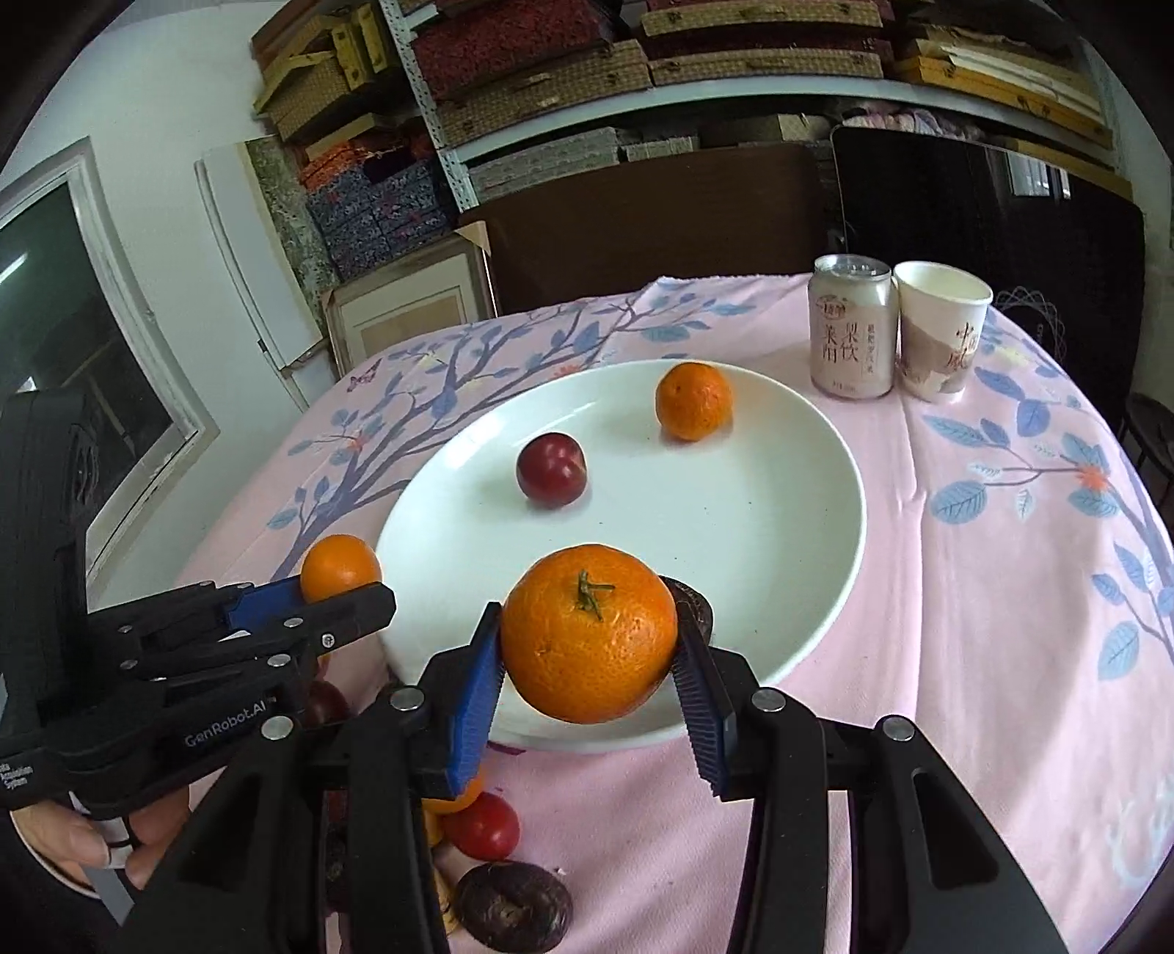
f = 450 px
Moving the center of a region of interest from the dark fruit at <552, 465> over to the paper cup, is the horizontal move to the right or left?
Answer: right
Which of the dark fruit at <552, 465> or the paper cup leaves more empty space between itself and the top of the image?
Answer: the dark fruit
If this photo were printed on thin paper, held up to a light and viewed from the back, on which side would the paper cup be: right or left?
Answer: left
